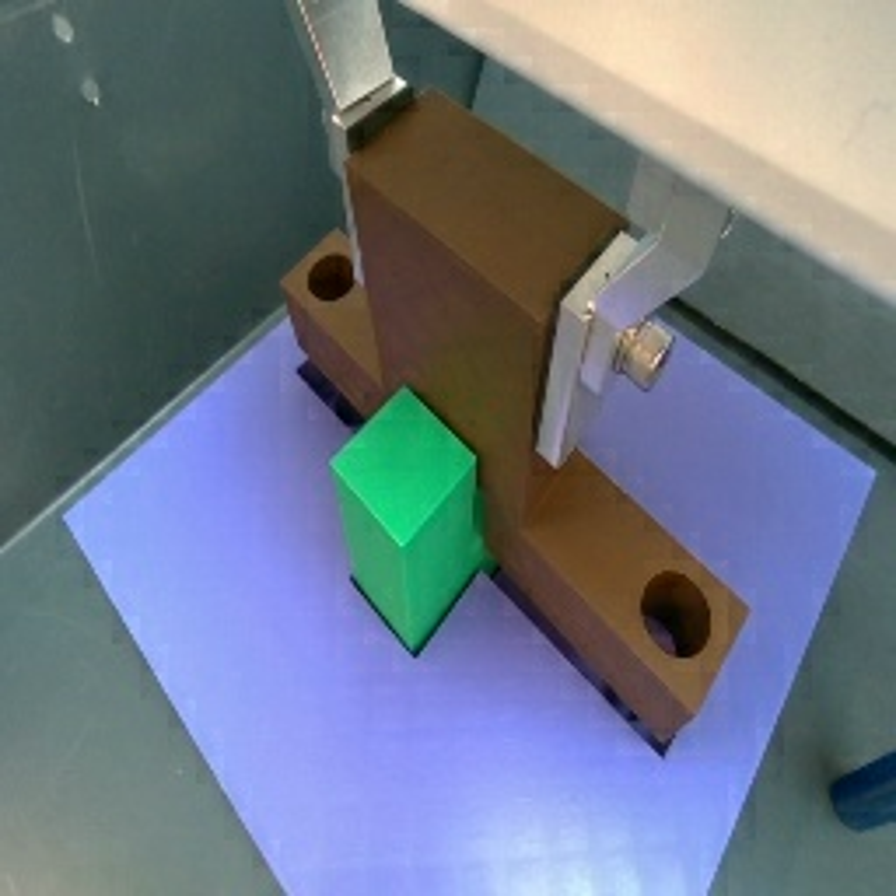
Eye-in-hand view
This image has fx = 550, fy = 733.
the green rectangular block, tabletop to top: 0.107 metres
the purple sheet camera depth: 0.170 metres
